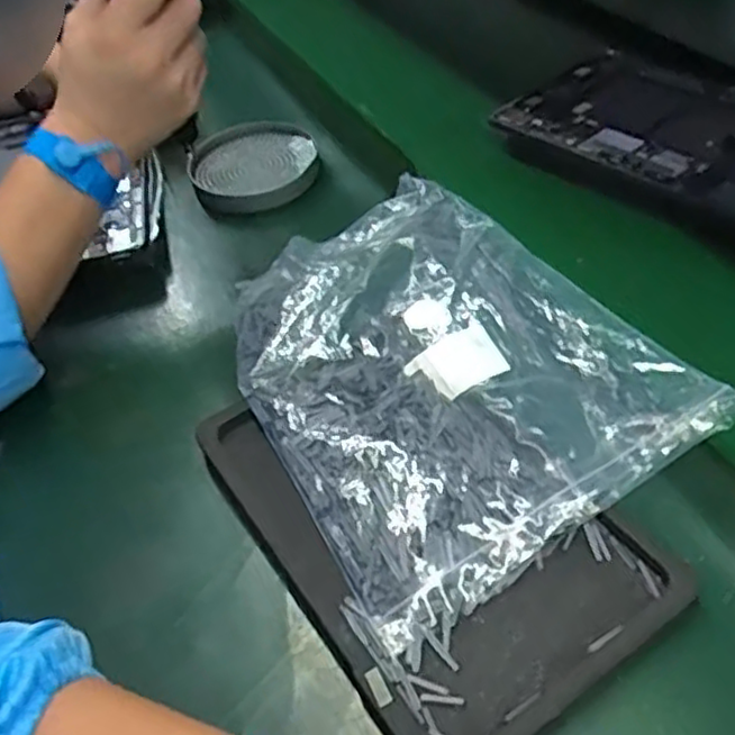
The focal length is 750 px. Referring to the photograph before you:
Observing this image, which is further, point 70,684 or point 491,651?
point 491,651

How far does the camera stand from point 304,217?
0.637m

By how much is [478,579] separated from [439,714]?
0.064 m

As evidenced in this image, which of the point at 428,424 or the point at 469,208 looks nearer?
the point at 428,424

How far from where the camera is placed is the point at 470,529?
1.253 feet

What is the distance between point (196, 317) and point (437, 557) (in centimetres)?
27.6

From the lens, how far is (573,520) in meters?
0.382

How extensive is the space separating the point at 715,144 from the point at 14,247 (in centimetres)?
53.7

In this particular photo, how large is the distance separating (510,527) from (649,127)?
42.4 cm

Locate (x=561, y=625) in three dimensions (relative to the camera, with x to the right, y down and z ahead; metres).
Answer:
(0.091, 0.122, 0.357)

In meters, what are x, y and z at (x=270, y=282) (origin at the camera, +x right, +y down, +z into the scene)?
(-0.070, -0.061, 0.542)

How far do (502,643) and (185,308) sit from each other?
33.5 cm

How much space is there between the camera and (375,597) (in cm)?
37.2

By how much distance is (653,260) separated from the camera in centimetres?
55.6

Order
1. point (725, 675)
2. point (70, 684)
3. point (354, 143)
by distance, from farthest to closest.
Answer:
point (354, 143) → point (725, 675) → point (70, 684)

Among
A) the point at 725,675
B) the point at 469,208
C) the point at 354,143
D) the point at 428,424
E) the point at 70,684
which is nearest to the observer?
the point at 70,684

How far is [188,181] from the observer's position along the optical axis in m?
0.666

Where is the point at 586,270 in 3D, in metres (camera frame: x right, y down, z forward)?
(0.165, -0.074, 0.570)

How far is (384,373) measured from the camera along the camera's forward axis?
0.469 m

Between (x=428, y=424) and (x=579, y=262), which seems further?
(x=579, y=262)

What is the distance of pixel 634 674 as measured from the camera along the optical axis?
13.81 inches

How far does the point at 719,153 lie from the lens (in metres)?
0.601

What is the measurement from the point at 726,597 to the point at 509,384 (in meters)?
0.155
